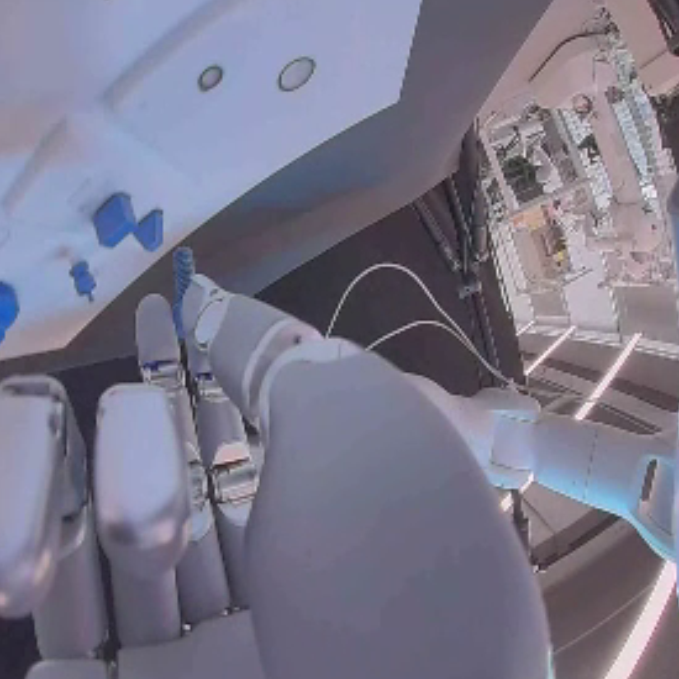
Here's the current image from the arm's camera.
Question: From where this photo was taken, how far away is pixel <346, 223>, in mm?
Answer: It's roughly 560 mm from the lens.

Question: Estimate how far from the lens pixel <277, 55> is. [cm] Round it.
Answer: Close to 15 cm.

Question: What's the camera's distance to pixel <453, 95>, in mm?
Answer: Close to 295 mm.

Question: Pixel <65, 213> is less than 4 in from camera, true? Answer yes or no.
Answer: No

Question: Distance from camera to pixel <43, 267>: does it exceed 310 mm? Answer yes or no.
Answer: No

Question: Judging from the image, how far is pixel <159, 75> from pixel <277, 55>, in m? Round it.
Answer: Estimated: 0.06 m.

